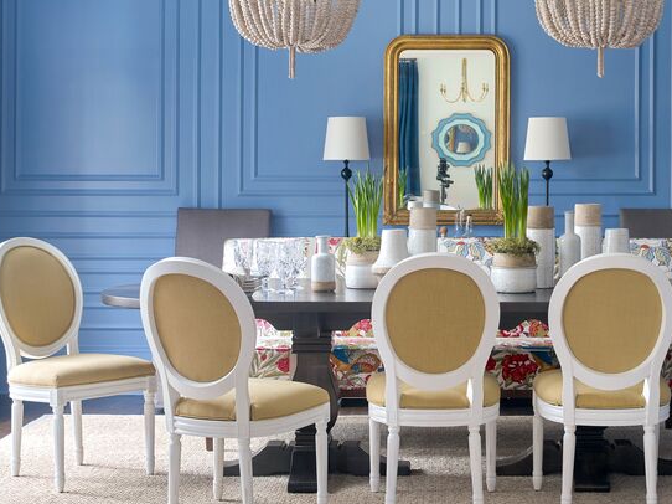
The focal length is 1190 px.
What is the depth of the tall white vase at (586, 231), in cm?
472.7
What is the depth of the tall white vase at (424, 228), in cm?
468.4
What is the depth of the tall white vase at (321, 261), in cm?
452.3
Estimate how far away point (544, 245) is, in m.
4.617
